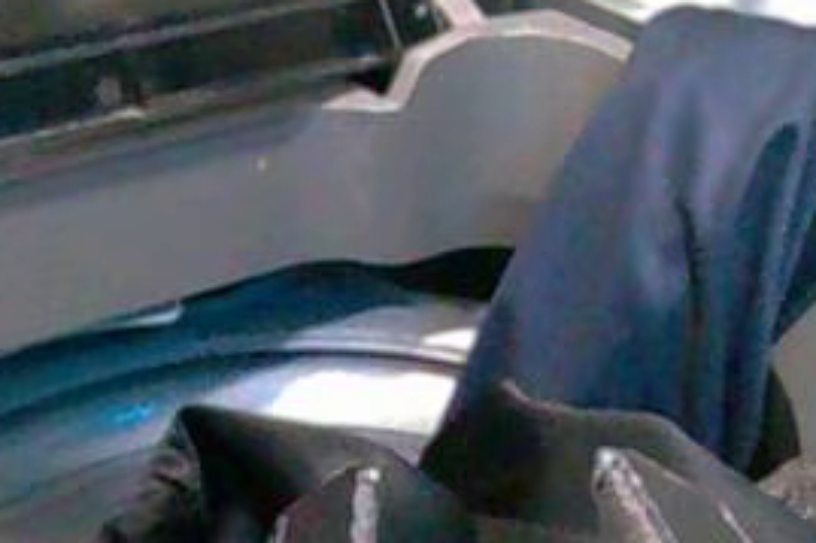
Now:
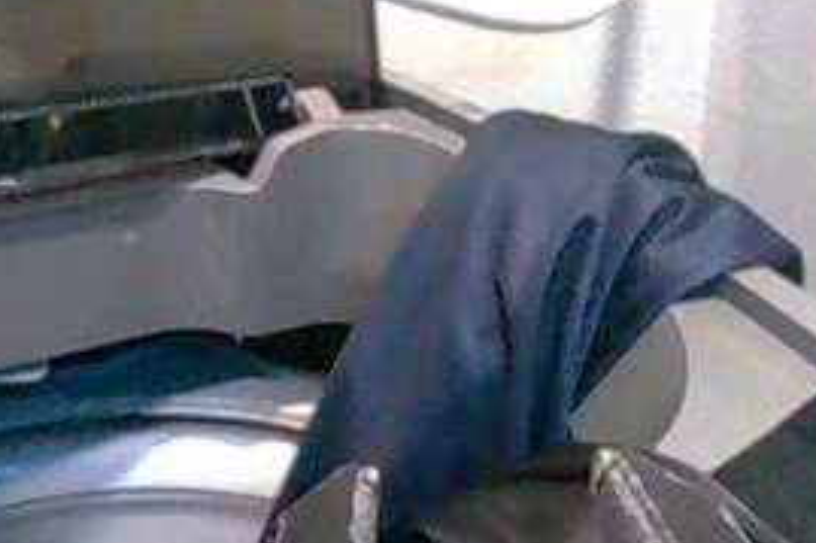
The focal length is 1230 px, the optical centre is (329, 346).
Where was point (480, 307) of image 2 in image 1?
[662, 230]
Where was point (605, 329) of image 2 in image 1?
[811, 252]
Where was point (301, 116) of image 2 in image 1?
[441, 24]
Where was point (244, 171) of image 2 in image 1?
[382, 88]
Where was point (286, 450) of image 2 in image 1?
[442, 384]
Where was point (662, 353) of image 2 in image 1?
out of view
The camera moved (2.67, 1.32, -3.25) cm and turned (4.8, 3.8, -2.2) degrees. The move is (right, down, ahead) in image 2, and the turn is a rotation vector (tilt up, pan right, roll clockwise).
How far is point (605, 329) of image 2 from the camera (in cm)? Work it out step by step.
Match in image 1: (811, 252)
Lens distortion: small
Without the rotation = (811, 252) rotated by (-4.8, -3.8, 2.2) degrees = (719, 373)
Parallax in x = 719 - 605 = 114 px
Pixels from centre = 719 - 329 = 390 px
Depth = (focal length * move right - pixels from centre * move ahead) / parallax = (1230 * 2.67 - 390 * (-3.25)) / 114 = (3284.1 - (-1267.5)) / 114 = 4551.6 / 114 = 39.9 cm
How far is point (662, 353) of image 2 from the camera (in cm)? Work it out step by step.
Match in image 1: out of view, so can't triangulate
Depth by eye ~ 36.7 cm
